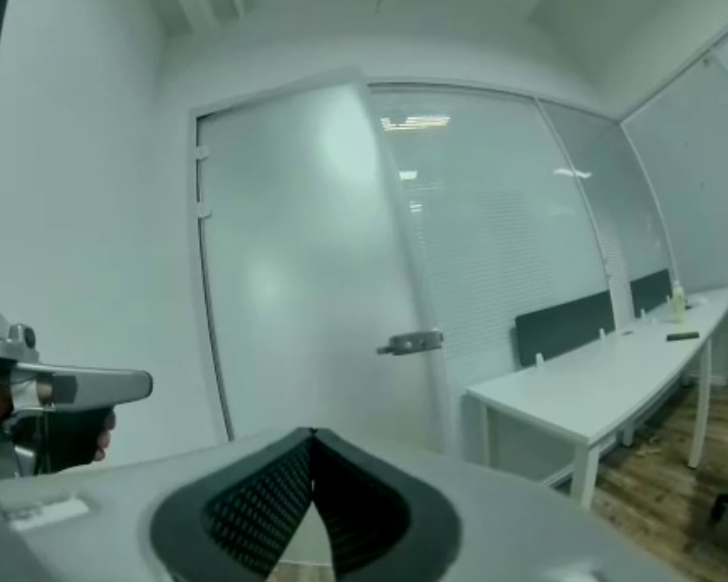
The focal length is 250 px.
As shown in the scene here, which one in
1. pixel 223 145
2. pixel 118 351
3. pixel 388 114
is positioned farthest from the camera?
pixel 388 114

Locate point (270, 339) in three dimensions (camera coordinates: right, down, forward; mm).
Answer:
(-369, 196, 952)

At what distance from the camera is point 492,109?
1318 mm

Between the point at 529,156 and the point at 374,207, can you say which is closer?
the point at 374,207

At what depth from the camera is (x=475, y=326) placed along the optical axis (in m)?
1.091

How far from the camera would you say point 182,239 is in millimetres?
923

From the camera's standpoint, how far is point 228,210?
3.261ft

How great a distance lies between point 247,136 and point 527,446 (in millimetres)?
1951

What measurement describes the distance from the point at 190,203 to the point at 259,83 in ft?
2.628

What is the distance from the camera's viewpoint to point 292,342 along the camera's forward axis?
0.963 meters

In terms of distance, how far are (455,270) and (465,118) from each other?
2.992 feet

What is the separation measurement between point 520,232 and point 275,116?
1346mm

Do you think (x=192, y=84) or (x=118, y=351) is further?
(x=192, y=84)

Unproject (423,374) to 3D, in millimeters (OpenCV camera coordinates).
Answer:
(251, 341, 1019)

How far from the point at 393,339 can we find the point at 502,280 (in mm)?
637

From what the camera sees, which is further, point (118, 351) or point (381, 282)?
point (381, 282)

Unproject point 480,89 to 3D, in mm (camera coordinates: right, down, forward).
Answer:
(768, -1238, 1319)

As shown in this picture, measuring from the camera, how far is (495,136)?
4.196 feet

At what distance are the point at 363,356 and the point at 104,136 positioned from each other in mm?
1435

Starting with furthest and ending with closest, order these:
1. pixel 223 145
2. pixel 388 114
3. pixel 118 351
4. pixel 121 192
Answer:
pixel 388 114 > pixel 223 145 > pixel 121 192 > pixel 118 351

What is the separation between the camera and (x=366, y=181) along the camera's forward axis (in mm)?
1095

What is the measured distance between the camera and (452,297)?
3.585ft

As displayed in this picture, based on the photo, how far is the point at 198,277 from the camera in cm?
91.9
